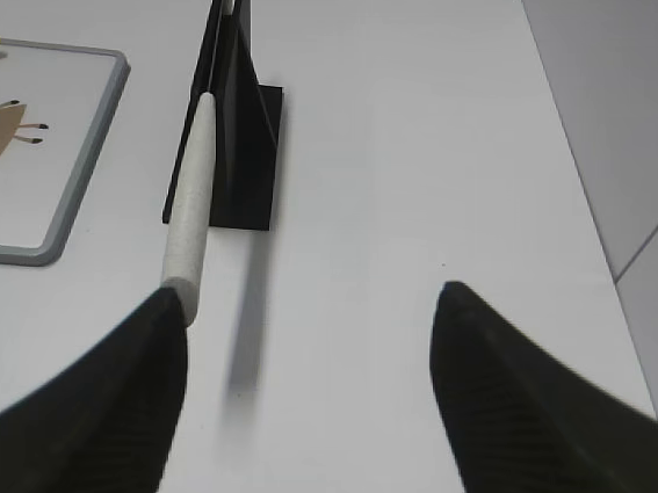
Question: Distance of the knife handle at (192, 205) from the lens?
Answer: 0.271 metres

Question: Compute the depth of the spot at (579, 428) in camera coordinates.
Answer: 0.072 metres

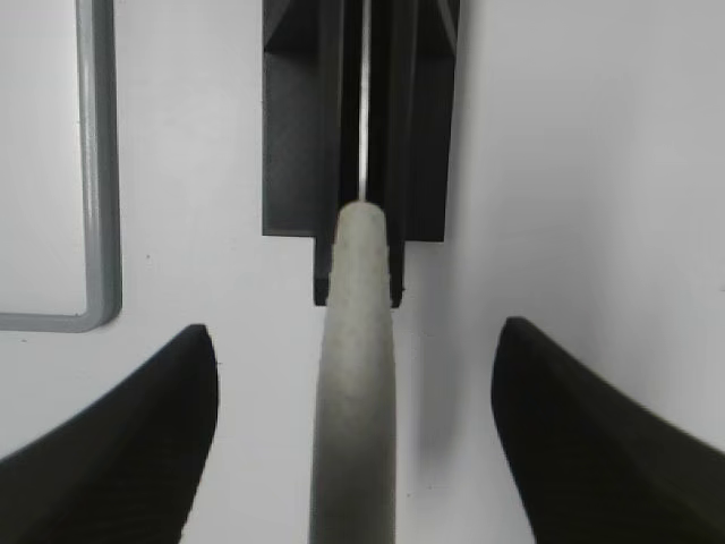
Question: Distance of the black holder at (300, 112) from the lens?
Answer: 0.226 metres

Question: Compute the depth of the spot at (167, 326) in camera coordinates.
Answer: 0.245 metres

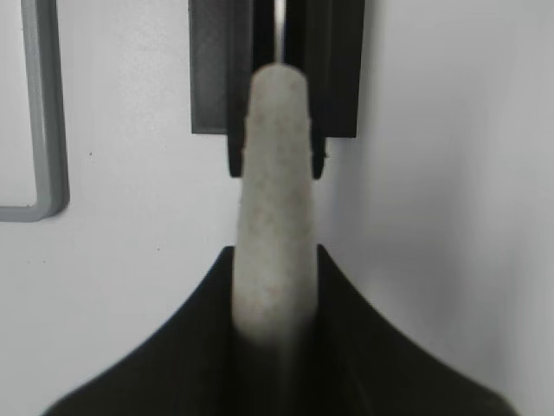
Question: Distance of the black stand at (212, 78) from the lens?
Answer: 0.194 metres

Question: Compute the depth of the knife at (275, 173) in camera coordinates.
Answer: 0.087 metres

